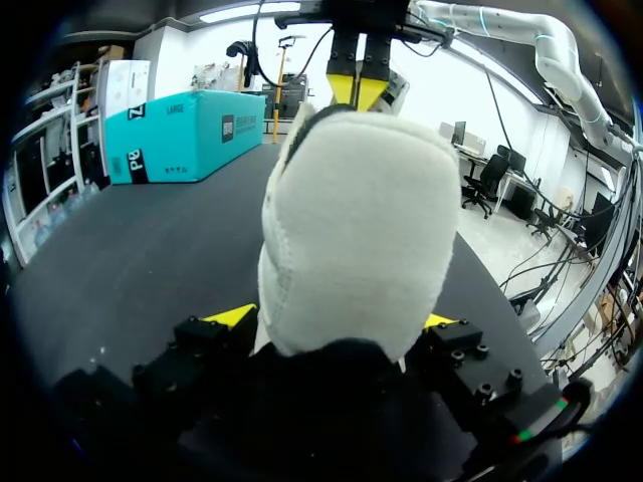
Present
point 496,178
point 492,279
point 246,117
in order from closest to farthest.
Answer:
point 492,279, point 246,117, point 496,178

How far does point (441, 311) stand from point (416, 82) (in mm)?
3431

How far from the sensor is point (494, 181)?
2156 mm

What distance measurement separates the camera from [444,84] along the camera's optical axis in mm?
2287

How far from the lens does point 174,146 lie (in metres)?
0.26

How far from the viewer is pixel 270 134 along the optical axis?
276.9 cm

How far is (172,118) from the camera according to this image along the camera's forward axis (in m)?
0.23

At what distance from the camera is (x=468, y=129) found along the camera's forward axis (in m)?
2.64

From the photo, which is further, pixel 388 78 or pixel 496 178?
pixel 496 178

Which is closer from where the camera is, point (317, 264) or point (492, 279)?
point (317, 264)

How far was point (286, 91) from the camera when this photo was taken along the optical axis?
213.4 cm

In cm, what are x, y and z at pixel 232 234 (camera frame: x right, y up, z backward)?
(-9.4, 0.2, -19.8)

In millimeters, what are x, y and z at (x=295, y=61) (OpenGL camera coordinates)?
(-411, 2366, -2123)

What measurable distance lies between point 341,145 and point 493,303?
0.21 meters

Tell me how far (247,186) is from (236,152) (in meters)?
0.20

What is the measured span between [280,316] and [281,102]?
2.78 m

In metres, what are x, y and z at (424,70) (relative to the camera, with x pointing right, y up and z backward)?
(1.479, 2.493, -2.193)

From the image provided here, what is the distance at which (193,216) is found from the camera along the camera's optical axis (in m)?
0.21

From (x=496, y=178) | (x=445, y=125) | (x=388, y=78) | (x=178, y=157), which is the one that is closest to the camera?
(x=388, y=78)

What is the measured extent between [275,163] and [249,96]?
0.703 ft

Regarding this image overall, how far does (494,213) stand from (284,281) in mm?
3937

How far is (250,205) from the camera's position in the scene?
25.3cm

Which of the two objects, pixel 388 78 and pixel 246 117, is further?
pixel 246 117
